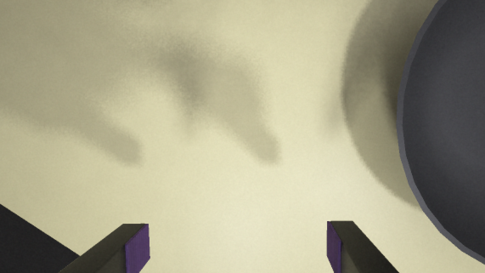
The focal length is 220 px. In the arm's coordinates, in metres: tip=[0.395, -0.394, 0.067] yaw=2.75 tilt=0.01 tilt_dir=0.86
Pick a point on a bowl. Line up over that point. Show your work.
Bowl: at (478, 110)
Where the gripper would land: (248, 188)
Error right in the image: about 0.145 m
Error up in the image: about 0.049 m
Image right, in the arm's axes = (cos(yaw), sin(yaw)) = (cos(2.75), sin(2.75)) = (-0.924, 0.382)
Image up, in the arm's axes = (-sin(yaw), cos(yaw)) = (-0.382, -0.924)
Move = error right * image right + error up * image up = 0.145 * (-0.924, 0.382) + 0.049 * (-0.382, -0.924) = (-0.153, 0.010) m
Goal = tip + move = (0.395, -0.394) + (-0.153, 0.010) = (0.242, -0.384) m
Length of the move = sqrt((-0.153)^2 + 0.010^2) = 0.153 m
Lined up before moving (within 0.02 m)? 0.153 >= 0.02, so no
